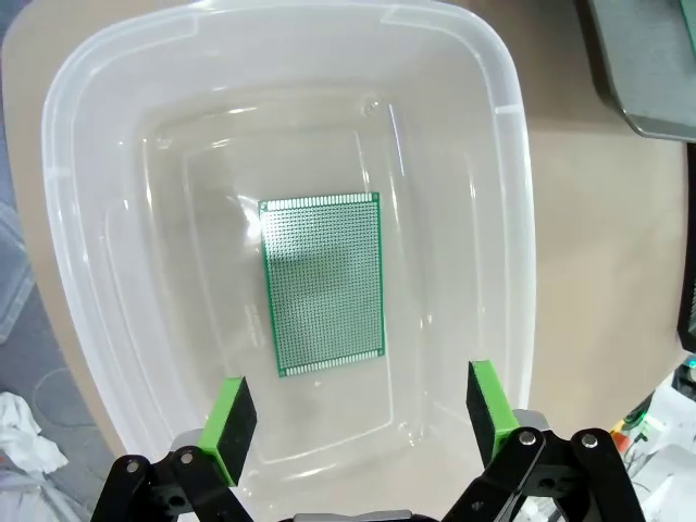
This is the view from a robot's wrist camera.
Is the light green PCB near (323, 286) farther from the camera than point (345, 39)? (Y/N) Y
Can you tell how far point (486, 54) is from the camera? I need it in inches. 6.5 in
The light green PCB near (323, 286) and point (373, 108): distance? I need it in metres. 0.126 m
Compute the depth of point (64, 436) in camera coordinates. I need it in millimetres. 1021 mm
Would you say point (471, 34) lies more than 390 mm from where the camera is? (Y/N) N
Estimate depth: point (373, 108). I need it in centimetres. 25.2 cm
